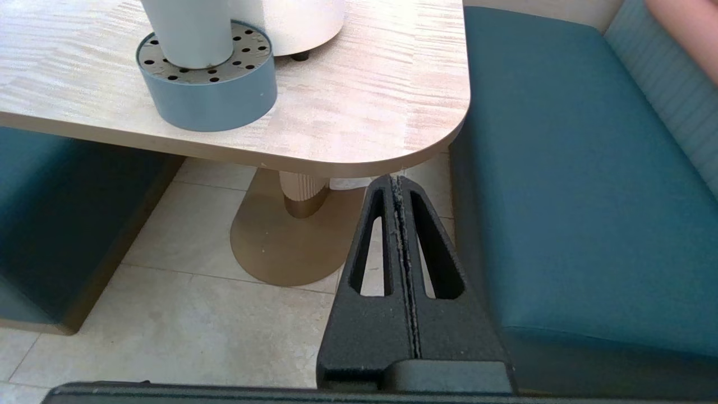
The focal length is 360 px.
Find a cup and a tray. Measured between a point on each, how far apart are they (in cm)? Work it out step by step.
Cup: pixel (188, 31), depth ~ 29.0 cm
Tray: pixel (207, 84), depth ~ 30.2 cm
Gap in the image plane ~ 4.1 cm
Depth gap = 30.2 - 29.0 = 1.2 cm
Distance = sqrt(gap in the image plane**2 + depth gap**2) = sqrt(4.1**2 + 1.2**2) = 4.3 cm
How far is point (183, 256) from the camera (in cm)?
105.9
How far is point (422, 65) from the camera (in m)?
0.444
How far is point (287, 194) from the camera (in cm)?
112.0
